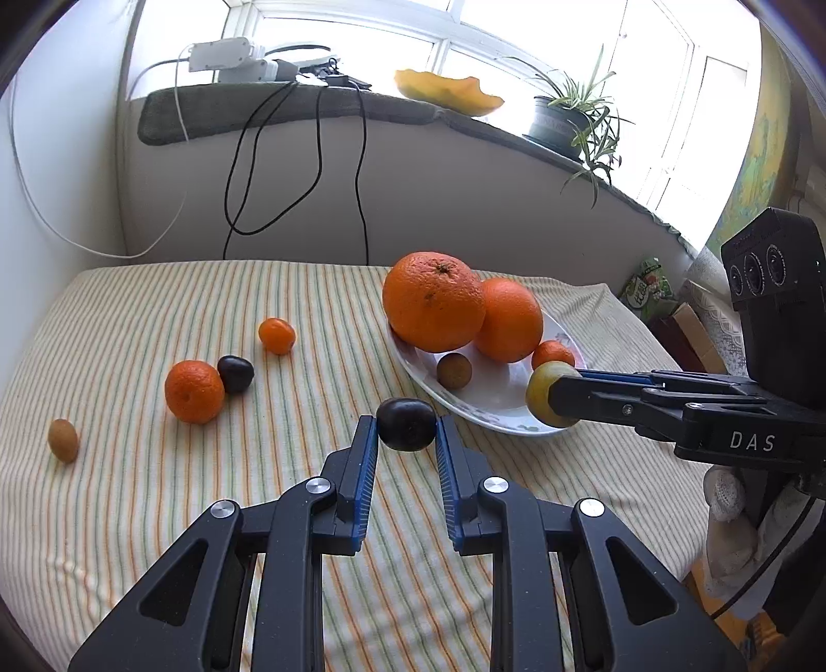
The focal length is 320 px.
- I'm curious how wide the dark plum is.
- 0.9 inches
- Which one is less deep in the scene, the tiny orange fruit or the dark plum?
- the dark plum
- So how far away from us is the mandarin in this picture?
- 5.9 inches
